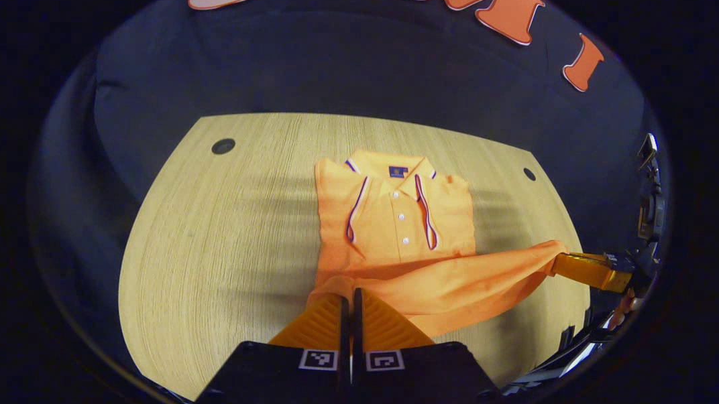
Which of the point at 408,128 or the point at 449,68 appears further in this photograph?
the point at 408,128

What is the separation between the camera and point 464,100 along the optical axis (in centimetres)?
45.3

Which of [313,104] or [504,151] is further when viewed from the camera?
[504,151]

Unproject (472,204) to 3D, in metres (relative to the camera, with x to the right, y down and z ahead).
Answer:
(0.239, 0.006, 0.409)

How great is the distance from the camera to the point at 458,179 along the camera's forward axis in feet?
1.401

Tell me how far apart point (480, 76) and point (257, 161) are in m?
0.562

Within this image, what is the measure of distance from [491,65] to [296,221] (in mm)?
577

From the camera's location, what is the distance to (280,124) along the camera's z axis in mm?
481

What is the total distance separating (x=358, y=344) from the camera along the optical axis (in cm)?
8.1

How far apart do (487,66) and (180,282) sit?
76.9cm

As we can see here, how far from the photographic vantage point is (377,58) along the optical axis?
349mm

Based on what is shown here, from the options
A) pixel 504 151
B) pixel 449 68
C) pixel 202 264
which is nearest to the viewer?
pixel 202 264

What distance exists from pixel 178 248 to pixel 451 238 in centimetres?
45.3

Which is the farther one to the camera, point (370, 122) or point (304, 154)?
point (370, 122)

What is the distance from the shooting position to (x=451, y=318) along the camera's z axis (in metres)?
0.232

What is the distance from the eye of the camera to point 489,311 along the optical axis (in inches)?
9.54

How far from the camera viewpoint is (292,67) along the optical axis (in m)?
0.354

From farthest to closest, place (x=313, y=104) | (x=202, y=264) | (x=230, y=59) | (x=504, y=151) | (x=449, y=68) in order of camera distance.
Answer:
(x=504, y=151), (x=313, y=104), (x=449, y=68), (x=230, y=59), (x=202, y=264)

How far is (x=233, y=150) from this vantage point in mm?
406

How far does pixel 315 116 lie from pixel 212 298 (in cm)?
51.1

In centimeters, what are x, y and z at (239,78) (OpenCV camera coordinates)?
(-27.0, -32.2, 35.5)

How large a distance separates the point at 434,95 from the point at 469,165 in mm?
221

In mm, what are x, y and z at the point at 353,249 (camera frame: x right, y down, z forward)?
(-8, 76, 295)
